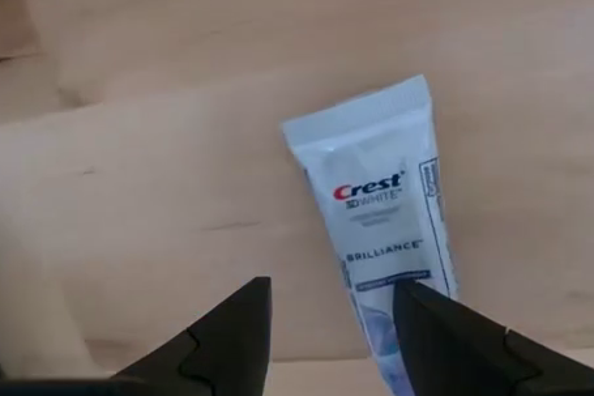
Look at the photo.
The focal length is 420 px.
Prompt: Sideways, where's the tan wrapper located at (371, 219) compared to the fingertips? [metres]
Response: no tan wrapper in this image

